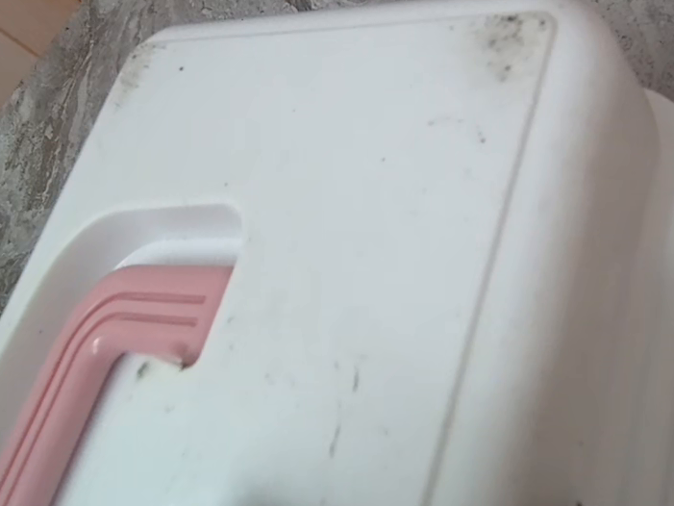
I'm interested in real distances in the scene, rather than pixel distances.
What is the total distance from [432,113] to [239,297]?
0.045 m

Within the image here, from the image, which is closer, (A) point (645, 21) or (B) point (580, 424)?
(B) point (580, 424)

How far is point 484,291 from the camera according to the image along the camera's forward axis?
89 millimetres

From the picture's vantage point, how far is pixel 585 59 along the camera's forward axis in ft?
0.315

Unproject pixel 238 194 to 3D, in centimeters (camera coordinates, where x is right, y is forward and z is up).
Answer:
(-1.9, 12.7, 1.1)

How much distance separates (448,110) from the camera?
0.341 ft

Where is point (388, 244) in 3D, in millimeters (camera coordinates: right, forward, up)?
(8, 101, 2)

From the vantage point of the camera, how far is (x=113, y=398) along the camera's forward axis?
5.17 inches

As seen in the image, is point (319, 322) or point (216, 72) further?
point (216, 72)

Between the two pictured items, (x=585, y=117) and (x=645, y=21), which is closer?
(x=585, y=117)

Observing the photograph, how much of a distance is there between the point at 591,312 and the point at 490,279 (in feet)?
0.055

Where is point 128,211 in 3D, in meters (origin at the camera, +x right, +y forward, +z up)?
(-0.047, 0.147, 0.009)

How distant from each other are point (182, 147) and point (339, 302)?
61 millimetres

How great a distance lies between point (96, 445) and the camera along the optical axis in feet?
0.423

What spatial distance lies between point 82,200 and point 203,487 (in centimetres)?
8.2

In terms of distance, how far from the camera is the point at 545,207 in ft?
0.293

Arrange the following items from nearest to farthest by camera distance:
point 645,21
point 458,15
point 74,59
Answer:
point 458,15
point 645,21
point 74,59

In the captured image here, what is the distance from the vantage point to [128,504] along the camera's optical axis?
0.379 ft

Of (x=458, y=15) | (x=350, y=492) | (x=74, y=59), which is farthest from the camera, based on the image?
(x=74, y=59)

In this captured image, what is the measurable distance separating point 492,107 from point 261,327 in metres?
0.051

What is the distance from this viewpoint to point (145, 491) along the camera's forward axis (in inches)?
4.50

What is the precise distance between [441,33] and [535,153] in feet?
0.102

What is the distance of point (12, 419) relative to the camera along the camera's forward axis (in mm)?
150
